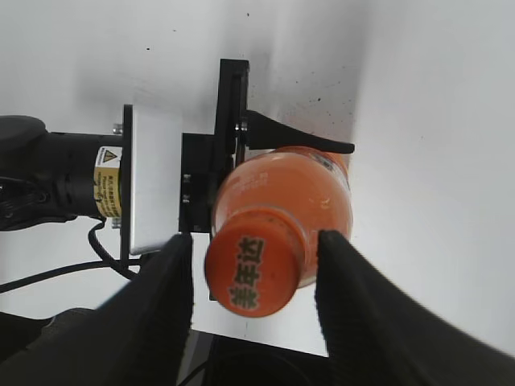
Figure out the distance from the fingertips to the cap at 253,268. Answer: 13 millimeters.
